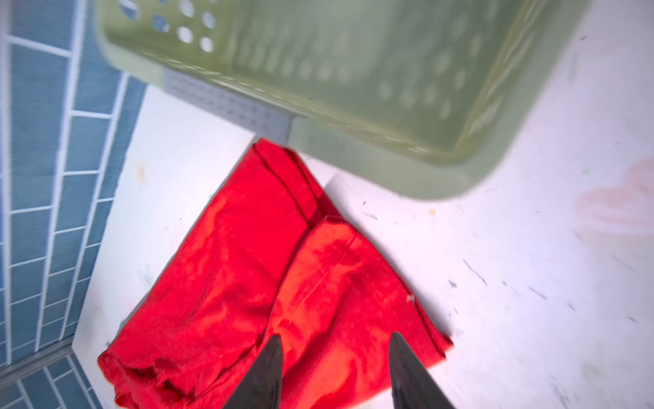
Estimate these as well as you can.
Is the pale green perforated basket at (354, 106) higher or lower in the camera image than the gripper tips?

In the camera image, the pale green perforated basket at (354, 106) appears higher than the gripper tips.

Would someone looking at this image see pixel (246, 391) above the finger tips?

No.

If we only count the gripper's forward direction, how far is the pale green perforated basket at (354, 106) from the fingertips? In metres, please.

The pale green perforated basket at (354, 106) is 0.104 m ahead.

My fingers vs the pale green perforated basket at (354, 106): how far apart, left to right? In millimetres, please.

It comes to 15 mm right.

